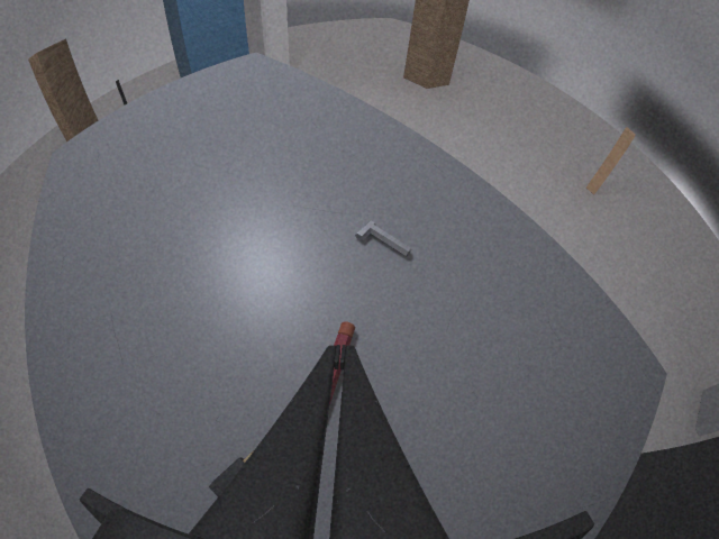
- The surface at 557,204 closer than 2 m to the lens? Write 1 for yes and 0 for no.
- 1
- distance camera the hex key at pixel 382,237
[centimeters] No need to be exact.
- 25 cm.
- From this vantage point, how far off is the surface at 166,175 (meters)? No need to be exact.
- 0.29 m.
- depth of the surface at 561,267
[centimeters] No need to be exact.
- 25 cm.
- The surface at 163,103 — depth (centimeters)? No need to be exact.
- 41 cm.
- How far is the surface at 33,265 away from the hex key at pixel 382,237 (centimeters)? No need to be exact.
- 46 cm.
